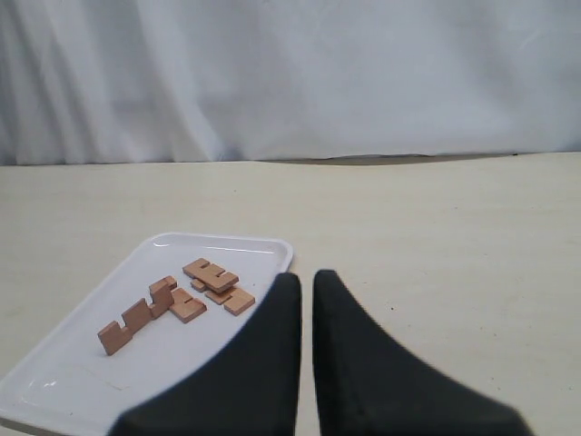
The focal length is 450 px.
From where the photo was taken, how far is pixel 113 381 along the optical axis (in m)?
0.379

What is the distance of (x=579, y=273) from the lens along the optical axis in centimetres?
43.1

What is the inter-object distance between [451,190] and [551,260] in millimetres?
174

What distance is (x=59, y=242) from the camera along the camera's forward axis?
1.942 ft

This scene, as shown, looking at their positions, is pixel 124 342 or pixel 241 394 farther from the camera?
pixel 124 342

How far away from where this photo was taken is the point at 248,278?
480 millimetres

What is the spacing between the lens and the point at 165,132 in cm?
78.2

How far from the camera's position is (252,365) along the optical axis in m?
0.072

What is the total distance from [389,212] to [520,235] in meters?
0.149

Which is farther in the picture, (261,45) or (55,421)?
(261,45)

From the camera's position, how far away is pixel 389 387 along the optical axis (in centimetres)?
6.3

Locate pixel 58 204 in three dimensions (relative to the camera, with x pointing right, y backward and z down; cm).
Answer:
(-35.9, -70.1, 0.7)

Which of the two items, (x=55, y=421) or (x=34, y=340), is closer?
(x=55, y=421)

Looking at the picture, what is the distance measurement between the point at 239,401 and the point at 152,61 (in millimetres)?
731

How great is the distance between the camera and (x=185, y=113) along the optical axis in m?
0.748

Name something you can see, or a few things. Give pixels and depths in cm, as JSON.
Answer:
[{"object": "tray", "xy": [82, 376], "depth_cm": 38.6}]

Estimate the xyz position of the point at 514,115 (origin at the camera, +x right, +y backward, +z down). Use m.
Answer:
(0.322, -0.647, -0.121)

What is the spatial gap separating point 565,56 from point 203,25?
0.504 m
